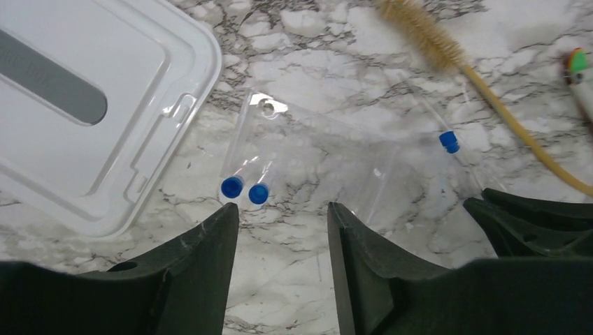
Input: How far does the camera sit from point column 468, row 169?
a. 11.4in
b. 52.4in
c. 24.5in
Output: a.
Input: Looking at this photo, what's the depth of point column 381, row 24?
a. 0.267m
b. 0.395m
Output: a.
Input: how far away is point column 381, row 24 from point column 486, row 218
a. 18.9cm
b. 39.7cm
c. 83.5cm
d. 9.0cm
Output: a.
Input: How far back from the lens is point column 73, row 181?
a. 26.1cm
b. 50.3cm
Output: a.
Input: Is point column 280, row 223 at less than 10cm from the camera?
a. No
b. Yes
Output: a.
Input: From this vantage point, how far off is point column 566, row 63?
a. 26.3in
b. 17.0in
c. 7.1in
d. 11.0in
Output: d.
